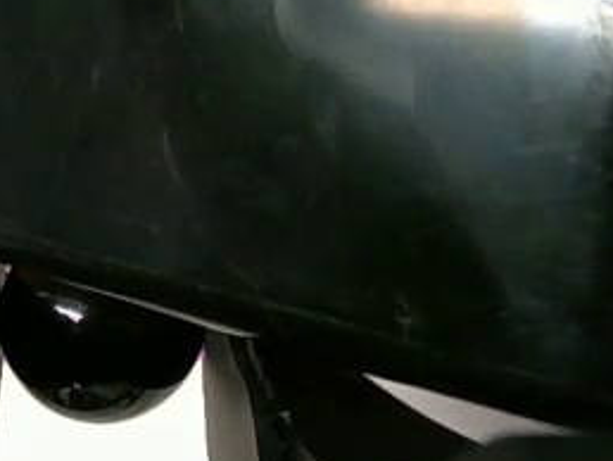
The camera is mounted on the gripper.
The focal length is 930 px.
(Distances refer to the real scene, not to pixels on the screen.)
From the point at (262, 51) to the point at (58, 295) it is 5.4 cm.
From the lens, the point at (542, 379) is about 8.0 cm away.
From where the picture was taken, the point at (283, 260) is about 8.7 cm away.
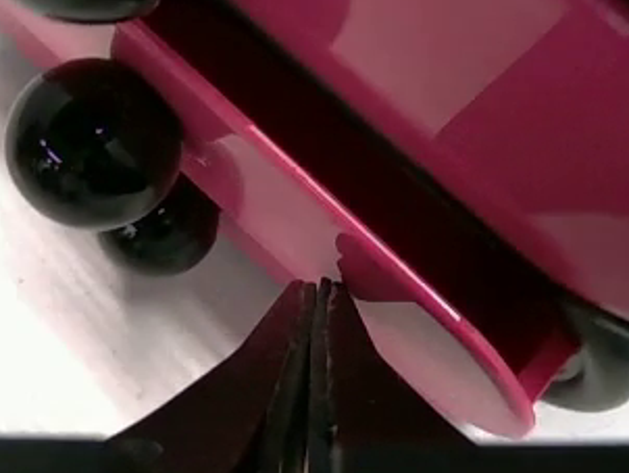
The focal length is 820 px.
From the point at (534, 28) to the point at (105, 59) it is 9.3 cm.
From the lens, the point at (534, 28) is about 7.5 cm away.
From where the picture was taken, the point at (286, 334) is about 11.6 cm away.
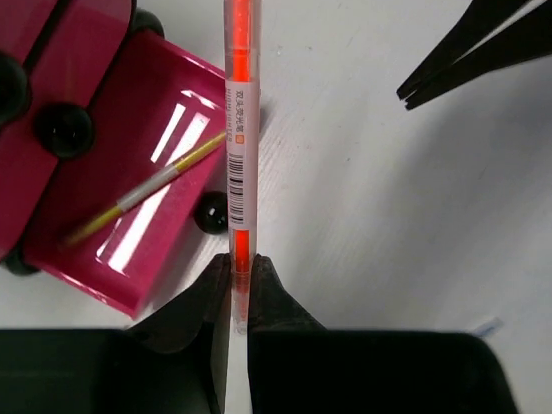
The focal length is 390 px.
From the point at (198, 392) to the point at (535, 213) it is 30.5 cm.
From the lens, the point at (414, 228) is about 28.9 cm away.
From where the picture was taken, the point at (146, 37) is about 25.9 cm away.
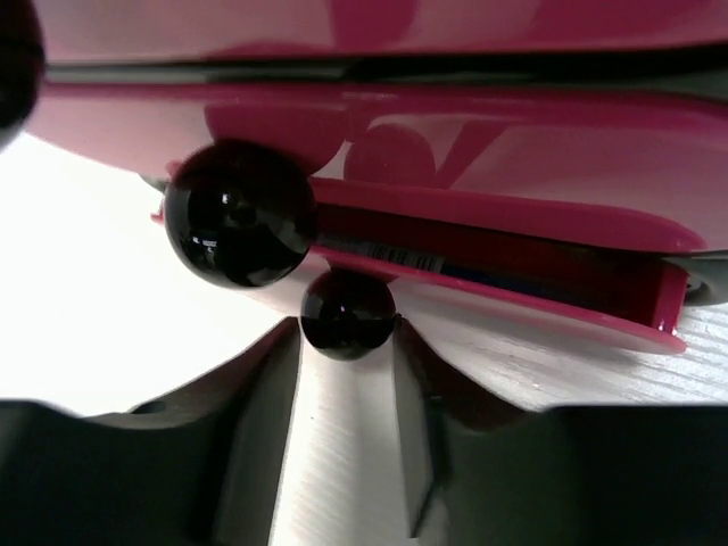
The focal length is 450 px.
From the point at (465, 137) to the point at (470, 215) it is 2.9 cm.
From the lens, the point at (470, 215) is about 8.8 cm away.
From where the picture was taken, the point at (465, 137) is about 6.0 cm away.
